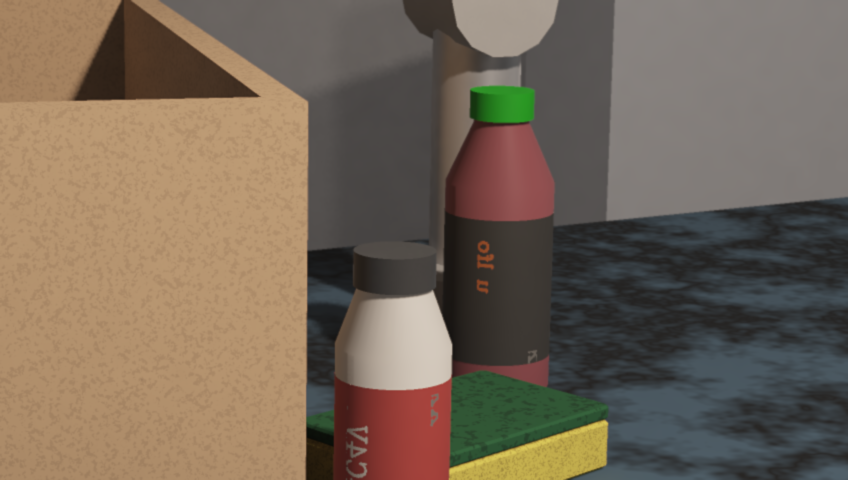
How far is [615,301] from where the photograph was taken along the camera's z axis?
1143mm

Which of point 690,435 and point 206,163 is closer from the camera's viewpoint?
point 206,163

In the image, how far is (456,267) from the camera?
3.123 ft

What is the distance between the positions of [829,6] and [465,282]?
1545mm

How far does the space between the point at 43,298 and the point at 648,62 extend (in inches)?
64.96

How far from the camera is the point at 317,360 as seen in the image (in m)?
1.012

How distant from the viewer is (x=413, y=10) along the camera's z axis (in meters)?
1.061

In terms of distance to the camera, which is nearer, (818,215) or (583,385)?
(583,385)

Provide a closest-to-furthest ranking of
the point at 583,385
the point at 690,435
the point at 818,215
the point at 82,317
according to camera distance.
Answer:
1. the point at 82,317
2. the point at 690,435
3. the point at 583,385
4. the point at 818,215

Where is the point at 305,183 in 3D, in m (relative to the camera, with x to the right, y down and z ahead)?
(-0.041, -0.020, 0.709)

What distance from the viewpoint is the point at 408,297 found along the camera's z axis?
0.726 metres

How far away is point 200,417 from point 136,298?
1.94 inches

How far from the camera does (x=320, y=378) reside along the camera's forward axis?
3.216 feet

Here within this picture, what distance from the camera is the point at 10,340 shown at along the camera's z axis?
0.693 meters

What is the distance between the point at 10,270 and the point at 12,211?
0.066ft

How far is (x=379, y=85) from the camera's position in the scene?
383.6 centimetres

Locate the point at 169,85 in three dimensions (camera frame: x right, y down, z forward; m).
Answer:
(-0.115, -0.070, 0.921)

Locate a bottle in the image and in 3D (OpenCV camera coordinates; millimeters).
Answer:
(499, 241), at (35, 1, 940)
